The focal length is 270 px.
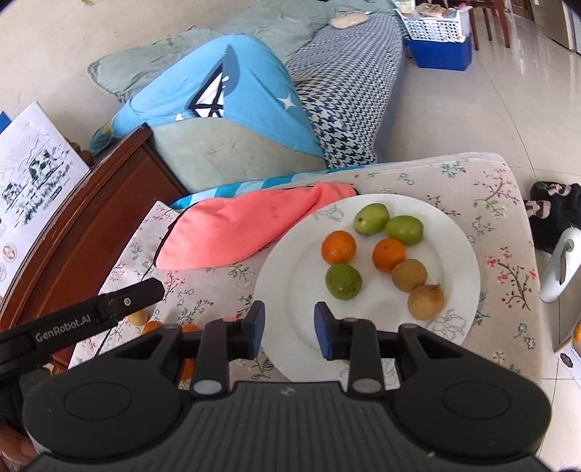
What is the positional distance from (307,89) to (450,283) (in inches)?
17.72

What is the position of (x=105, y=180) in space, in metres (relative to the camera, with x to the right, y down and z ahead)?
(-0.315, -0.111, 0.387)

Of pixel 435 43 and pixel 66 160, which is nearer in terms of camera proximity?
pixel 66 160

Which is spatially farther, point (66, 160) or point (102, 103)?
point (102, 103)

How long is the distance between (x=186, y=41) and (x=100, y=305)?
3.519 feet

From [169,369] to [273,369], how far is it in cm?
16.4

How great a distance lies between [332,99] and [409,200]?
0.328 meters

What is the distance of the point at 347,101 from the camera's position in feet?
1.697

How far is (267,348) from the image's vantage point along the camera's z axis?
8.54 inches

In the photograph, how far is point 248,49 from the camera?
0.281 metres

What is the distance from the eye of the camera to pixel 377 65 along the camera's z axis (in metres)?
0.714

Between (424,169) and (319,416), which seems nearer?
(319,416)

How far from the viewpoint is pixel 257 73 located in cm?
30.0

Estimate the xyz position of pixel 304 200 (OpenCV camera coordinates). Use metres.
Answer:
(0.021, -0.051, 0.314)

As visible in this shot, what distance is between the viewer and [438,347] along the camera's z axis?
0.071 metres

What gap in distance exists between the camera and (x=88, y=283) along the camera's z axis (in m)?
0.376

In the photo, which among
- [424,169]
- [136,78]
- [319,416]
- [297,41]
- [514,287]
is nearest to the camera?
[319,416]

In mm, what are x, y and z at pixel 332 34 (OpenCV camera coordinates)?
(222, -1023, 1014)

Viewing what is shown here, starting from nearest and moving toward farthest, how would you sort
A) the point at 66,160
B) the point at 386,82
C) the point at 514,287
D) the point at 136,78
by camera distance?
1. the point at 514,287
2. the point at 66,160
3. the point at 136,78
4. the point at 386,82

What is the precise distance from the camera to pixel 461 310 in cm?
16.7

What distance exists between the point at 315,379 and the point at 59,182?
515 mm

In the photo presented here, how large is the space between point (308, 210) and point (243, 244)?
8.8cm

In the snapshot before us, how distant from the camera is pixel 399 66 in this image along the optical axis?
100.8 cm
